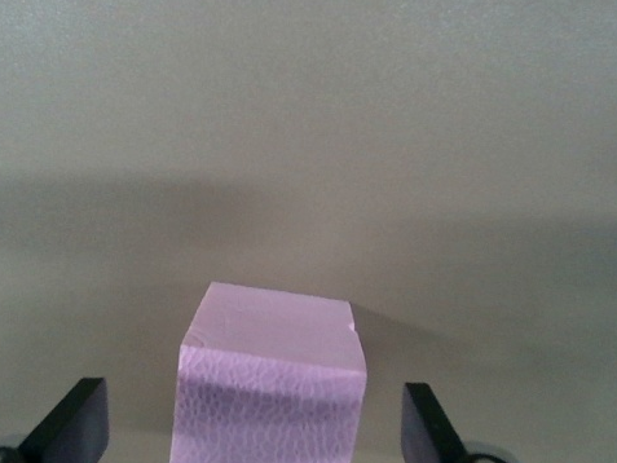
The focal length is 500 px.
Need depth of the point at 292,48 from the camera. 187 mm
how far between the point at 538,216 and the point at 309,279 96 mm
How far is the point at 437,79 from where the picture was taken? 191 mm
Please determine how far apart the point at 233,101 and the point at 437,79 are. 79 mm
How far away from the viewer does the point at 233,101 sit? 192 mm
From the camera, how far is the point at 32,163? 198 mm
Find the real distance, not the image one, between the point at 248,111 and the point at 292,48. 29 mm
